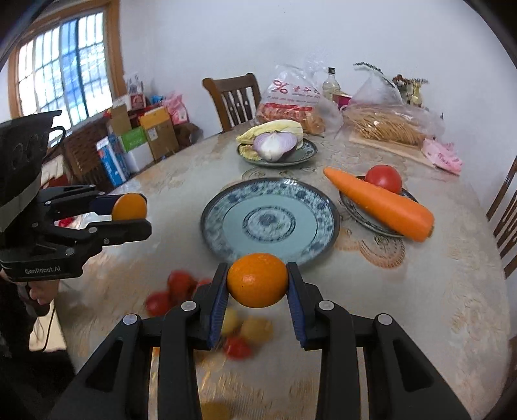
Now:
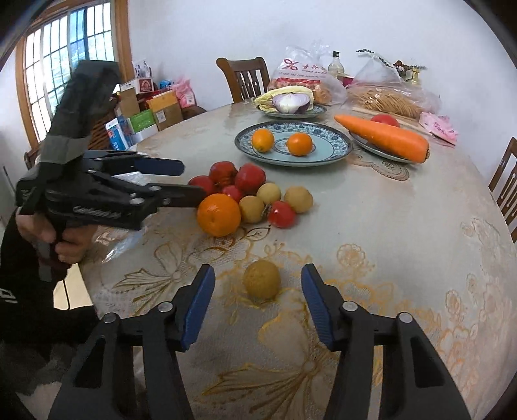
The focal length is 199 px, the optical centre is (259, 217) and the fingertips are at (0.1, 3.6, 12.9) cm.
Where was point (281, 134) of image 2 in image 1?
[258, 200]
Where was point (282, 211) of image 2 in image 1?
[237, 349]
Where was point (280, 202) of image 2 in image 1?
[236, 336]
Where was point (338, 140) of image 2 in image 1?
[324, 210]
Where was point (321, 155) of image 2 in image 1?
[301, 241]
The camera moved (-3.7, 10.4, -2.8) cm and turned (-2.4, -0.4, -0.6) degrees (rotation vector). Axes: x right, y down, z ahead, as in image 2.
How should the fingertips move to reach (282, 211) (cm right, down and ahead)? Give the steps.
In image 1: (237, 349)
Lens distortion: too large to triangulate
Depth by eye ≈ 16.4 cm
Right of the camera = (x - centre x) × depth / focal length = (282 - 259) × 16.4 / 199 = 1.9 cm
Down from the camera = (y - centre y) × depth / focal length = (211 - 217) × 16.4 / 199 = -0.5 cm
Offset = (right, down, depth) - fingertips = (1.9, -0.5, 16.4) - (0.1, 3.6, 12.9) = (1.8, -4.1, 3.5) cm
Would closing now pinch that exact spot? no
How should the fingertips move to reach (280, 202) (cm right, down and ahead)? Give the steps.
In image 1: (236, 336)
Lens distortion: too large to triangulate
Depth by eye ≈ 16.9 cm
Right of the camera = (x - centre x) × depth / focal length = (280 - 259) × 16.9 / 199 = 1.8 cm
Down from the camera = (y - centre y) × depth / focal length = (202 - 217) × 16.9 / 199 = -1.3 cm
Offset = (right, down, depth) - fingertips = (1.8, -1.3, 16.9) - (0.1, 3.6, 12.9) = (1.7, -4.9, 4.0) cm
Would closing now pinch that exact spot? no
